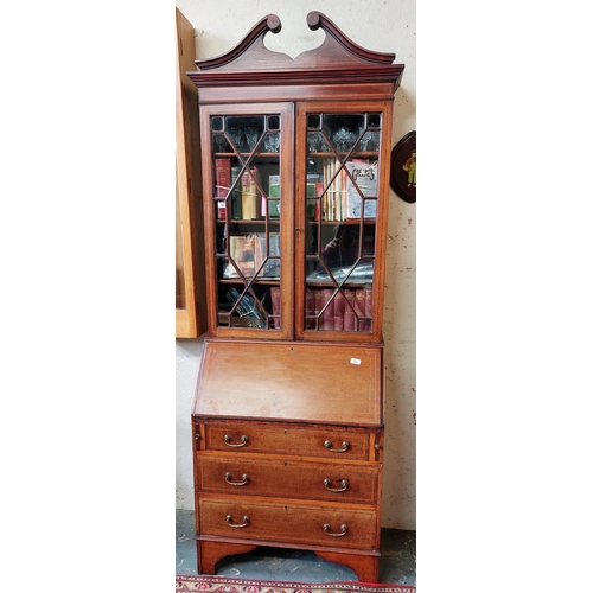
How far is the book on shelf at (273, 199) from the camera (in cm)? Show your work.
Opposite edges: (274, 174), (273, 218)
True span ~ 17.0 cm
Apparent span = sqrt((274 - 273)**2 + (218 - 174)**2) = 44 px
Focal length ~ 420 px
Distance = focal length * true span / apparent span = 420 * 17.0 / 44 = 162.3 cm
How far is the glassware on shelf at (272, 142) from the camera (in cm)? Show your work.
Opposite edges: (271, 132), (271, 152)
True span ~ 7.6 cm
Apparent span = 152 - 132 = 20 px
Distance = focal length * true span / apparent span = 420 * 7.6 / 20 = 159.6 cm
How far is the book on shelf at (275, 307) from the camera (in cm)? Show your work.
Opposite edges: (274, 286), (277, 328)
True span ~ 17.2 cm
Apparent span = sqrt((277 - 274)**2 + (328 - 286)**2) = 42 px
Distance = focal length * true span / apparent span = 420 * 17.2 / 42 = 172.0 cm
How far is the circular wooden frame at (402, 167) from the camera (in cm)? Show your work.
Opposite edges: (408, 132), (408, 203)
True span ~ 29.7 cm
Apparent span = 203 - 132 = 71 px
Distance = focal length * true span / apparent span = 420 * 29.7 / 71 = 175.7 cm
